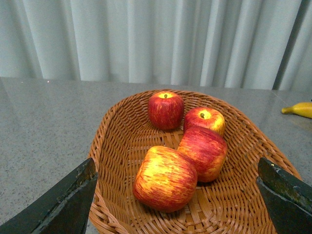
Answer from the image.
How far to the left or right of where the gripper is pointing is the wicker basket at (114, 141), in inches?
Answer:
Estimate: 2.8 inches left.
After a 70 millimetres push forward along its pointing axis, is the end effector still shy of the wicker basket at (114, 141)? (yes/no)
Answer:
yes
